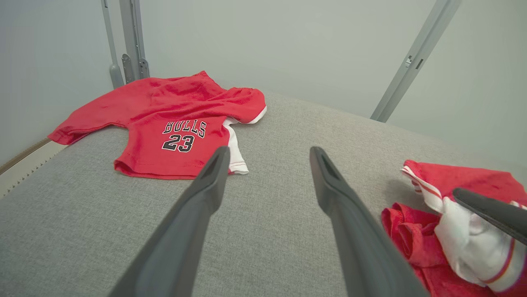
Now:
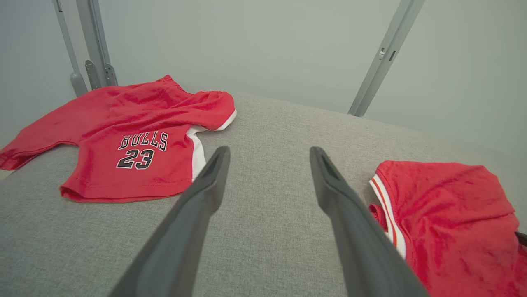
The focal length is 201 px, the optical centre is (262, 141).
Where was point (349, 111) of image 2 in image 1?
[372, 116]
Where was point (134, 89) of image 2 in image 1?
[175, 81]
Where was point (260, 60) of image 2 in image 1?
[285, 62]
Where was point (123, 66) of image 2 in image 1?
[156, 61]
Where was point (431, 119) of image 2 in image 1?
[456, 130]
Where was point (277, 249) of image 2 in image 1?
[305, 234]
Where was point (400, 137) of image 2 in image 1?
[425, 144]
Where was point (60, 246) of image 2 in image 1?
[113, 211]
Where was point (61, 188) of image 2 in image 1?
[116, 161]
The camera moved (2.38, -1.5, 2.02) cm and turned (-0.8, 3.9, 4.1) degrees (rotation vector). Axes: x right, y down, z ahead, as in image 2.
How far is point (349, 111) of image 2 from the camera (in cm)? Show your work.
Match in image 1: (372, 116)
Lens distortion: small
Corrected for the turn = (372, 116) rotated by (0.8, -3.9, -4.1) degrees = (353, 107)
Shift in x = 353 - 349 = 4 px, too small to triangulate
Depth ≈ 81.3 cm
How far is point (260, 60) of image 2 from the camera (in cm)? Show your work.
Match in image 1: (285, 62)
Lens distortion: small
Corrected for the turn = (285, 62) rotated by (0.8, -3.9, -4.1) degrees = (266, 58)
Shift in x = 266 - 260 = 6 px, too small to triangulate
Depth ≈ 72.8 cm
